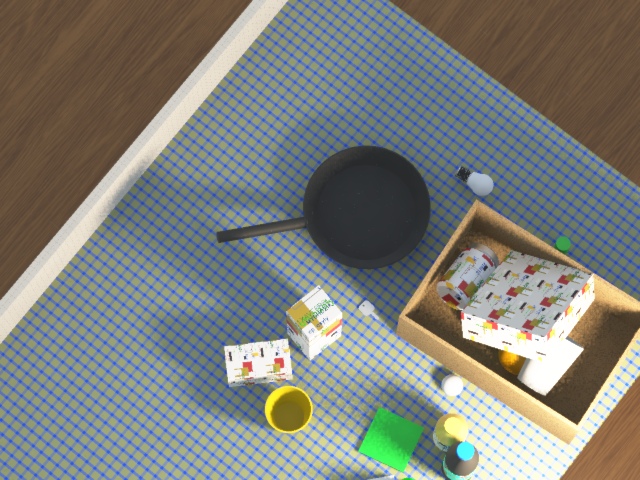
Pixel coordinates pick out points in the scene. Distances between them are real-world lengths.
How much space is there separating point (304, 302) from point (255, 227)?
0.248 metres

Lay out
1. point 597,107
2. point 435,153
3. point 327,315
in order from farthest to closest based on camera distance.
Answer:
point 597,107 > point 435,153 > point 327,315

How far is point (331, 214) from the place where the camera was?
14.072 feet

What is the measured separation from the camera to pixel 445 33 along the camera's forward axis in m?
5.179

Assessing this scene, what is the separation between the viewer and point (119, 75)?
5156 millimetres

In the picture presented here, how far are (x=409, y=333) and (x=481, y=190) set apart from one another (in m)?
0.321

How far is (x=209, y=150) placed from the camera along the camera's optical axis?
4.323 meters

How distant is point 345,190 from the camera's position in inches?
169.30

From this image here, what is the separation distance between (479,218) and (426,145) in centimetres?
21.0

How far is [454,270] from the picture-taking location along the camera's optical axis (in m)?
4.128

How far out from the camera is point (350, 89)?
14.275 ft

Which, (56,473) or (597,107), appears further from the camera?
(597,107)

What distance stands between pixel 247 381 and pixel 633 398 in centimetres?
115.2

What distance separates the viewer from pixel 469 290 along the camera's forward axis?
161.89 inches

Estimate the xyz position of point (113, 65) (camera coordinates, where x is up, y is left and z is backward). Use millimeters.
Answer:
(397, 470, -5161)

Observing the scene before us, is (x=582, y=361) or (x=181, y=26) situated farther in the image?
(x=181, y=26)

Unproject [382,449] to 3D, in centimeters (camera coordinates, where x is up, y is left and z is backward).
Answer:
(-38.6, -11.5, -418.0)
